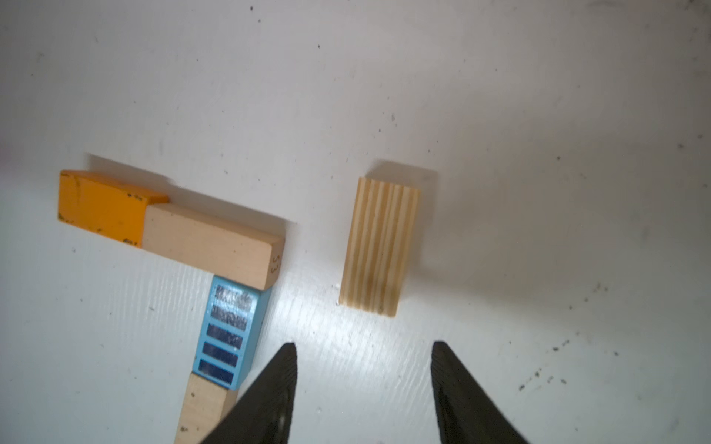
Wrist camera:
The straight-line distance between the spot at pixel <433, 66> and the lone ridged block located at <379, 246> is 9cm.
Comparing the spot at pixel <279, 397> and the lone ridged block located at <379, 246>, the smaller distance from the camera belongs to the spot at pixel <279, 397>.
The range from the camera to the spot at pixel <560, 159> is 13cm.
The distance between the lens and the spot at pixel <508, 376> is 14cm.
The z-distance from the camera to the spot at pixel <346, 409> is 15cm.
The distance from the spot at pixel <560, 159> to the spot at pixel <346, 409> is 18cm.
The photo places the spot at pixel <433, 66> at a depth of 13cm.
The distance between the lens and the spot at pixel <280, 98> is 14cm.
